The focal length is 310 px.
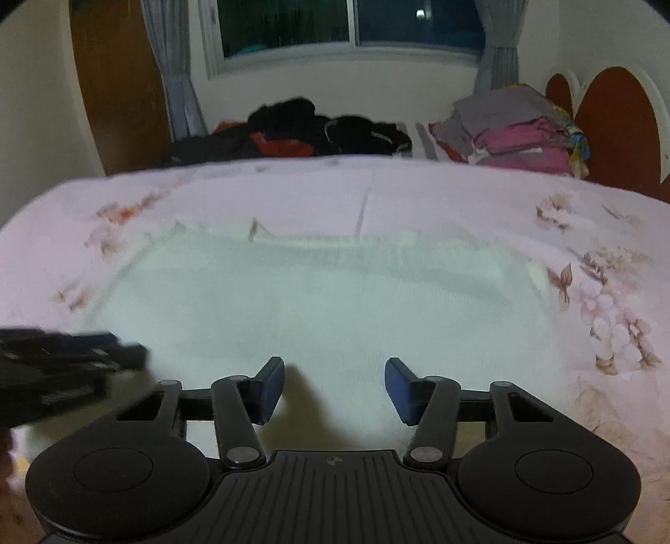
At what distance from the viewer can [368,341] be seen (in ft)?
0.650

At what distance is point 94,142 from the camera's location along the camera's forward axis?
1.770 m

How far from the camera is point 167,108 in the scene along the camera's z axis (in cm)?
150.1

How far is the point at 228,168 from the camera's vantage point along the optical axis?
44.4 cm

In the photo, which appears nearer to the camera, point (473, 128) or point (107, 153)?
point (473, 128)

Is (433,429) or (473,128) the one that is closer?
(433,429)

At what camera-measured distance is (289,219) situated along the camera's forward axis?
1.023 feet

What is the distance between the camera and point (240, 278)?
0.250 m

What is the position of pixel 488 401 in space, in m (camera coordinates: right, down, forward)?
(0.046, 0.034, 0.081)

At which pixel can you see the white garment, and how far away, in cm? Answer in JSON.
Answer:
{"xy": [335, 301], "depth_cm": 22.5}

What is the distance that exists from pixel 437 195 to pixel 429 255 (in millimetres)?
116

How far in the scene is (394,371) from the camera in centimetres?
12.1

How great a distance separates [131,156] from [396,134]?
1981mm

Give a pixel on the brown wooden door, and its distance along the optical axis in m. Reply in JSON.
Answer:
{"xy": [117, 84], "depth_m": 1.454}

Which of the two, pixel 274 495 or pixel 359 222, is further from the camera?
pixel 359 222

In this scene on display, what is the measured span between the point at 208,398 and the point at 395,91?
185.3cm

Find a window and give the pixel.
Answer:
(347, 21)

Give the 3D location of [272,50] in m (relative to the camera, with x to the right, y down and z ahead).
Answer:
(-0.367, -1.415, 1.420)

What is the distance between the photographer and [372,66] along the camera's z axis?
4.627ft

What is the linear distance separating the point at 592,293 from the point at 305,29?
190.6 cm

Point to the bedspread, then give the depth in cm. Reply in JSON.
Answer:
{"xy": [460, 201], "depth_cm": 32.4}
